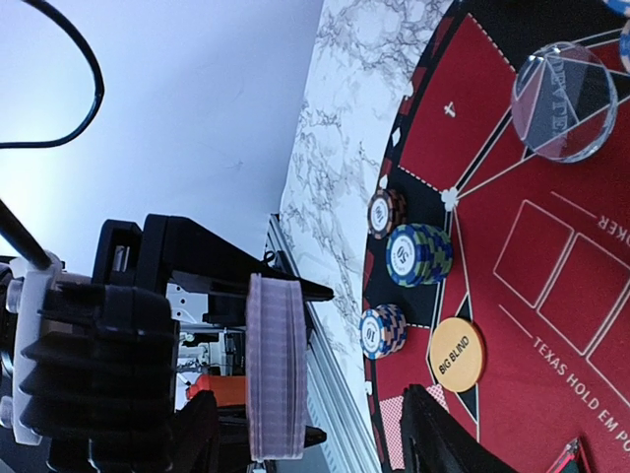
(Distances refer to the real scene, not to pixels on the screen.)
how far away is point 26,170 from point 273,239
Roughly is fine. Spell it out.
Fifty-five centimetres.
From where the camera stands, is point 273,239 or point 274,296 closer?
Point 274,296.
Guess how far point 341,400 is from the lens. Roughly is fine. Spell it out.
Thirty-five centimetres.
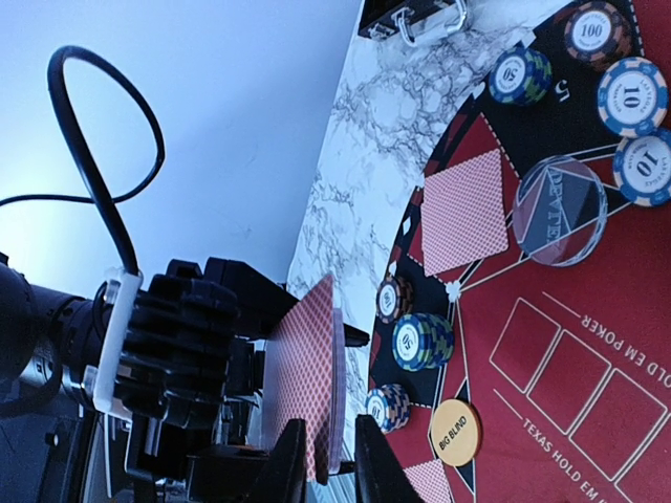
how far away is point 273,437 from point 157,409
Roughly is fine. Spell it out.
Eight centimetres.
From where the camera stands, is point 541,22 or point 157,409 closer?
Point 157,409.
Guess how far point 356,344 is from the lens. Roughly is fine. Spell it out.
Eighteen centimetres.
